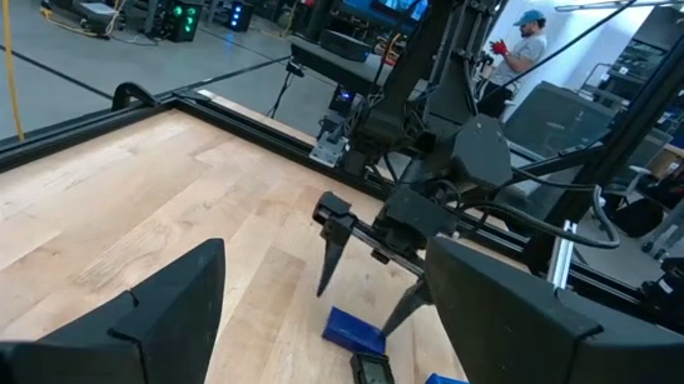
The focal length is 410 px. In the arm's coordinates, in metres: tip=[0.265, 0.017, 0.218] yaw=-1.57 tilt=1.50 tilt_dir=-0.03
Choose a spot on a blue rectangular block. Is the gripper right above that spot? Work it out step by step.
Blue rectangular block: pixel (351, 333)
Spot straight below the gripper: below the picture
Gap right in the picture: about 0.134 m
Gap up in the picture: about 0.209 m
Picture right, in the arm's axes = (cos(yaw), sin(yaw)) = (cos(-1.57), sin(-1.57)) = (0.001, -1.000)
Picture up, in the arm's axes = (-sin(yaw), cos(yaw)) = (1.000, 0.001)
Move = gap right * picture right + gap up * picture up = 0.134 * (0.001, -1.000) + 0.209 * (1.000, 0.001) = (0.209, -0.134) m
Target = tip + move = (0.265, 0.017) + (0.209, -0.134) = (0.474, -0.117) m
Length of the move = sqrt(0.209^2 + (-0.134)^2) = 0.248 m
Lined up (within 0.02 m)? 0.248 >= 0.02, so no
